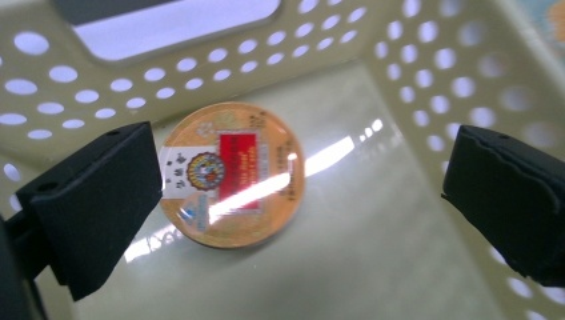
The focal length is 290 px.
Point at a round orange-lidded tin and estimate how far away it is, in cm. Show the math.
Pixel: (232, 158)
Opposite edges: (232, 103), (232, 247)
Size in pixels = 247 - 103 = 144 px
True size ≈ 6.8 cm
Depth = focal length × true size / size in pixels = 290 × 6.8 / 144 = 13.7 cm
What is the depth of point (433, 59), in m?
0.132
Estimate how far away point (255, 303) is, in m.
0.141
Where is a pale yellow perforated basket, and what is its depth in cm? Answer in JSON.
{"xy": [375, 72], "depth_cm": 17.4}
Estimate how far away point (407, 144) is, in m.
0.168
